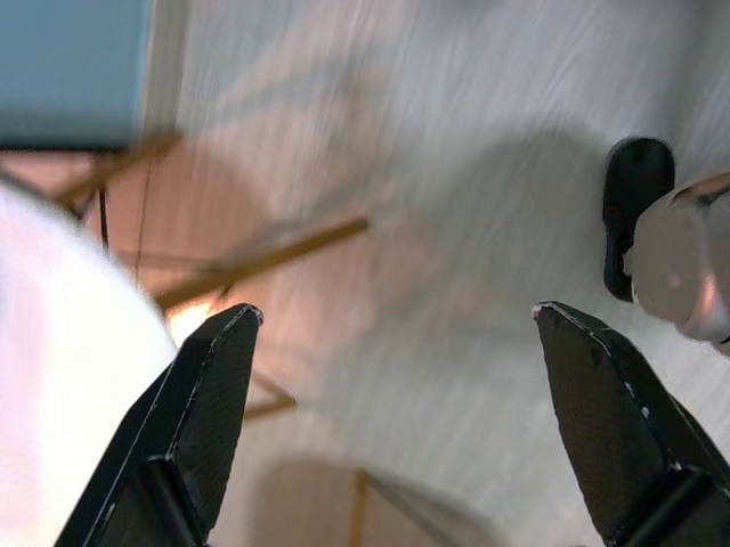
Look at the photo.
- pixel (276, 73) distance from lens (cm): 67.9
- pixel (294, 282) distance from viewpoint (cm): 75.3
- foreground pick, pixel (358, 92) vs pixel (403, 426): pixel (358, 92)
- spatial distance pixel (193, 525) to pixel (350, 22) (cm): 66.2
- 3D dist pixel (130, 495) to pixel (358, 92) (cm): 63.7
- camera-to-pixel (350, 22) distance (cm): 61.9
- true distance pixel (276, 73) to pixel (294, 282) (cm): 31.6
- depth to pixel (130, 495) (cm): 6.3
